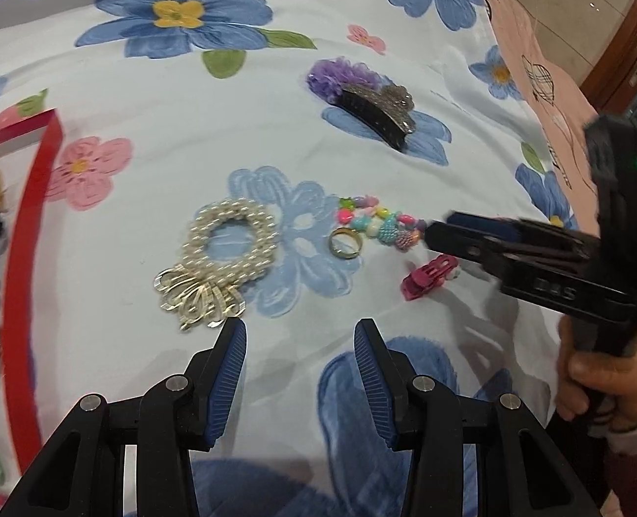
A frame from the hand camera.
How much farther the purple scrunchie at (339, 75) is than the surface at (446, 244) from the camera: 10.7 cm.
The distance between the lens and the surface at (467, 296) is 21.2 cm.
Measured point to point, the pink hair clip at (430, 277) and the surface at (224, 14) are 44.4 cm apart.
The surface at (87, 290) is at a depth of 14.0 cm.
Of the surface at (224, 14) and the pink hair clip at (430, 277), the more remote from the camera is the surface at (224, 14).
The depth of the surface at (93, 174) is 17.5 cm.
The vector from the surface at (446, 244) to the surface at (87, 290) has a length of 22.3 cm.
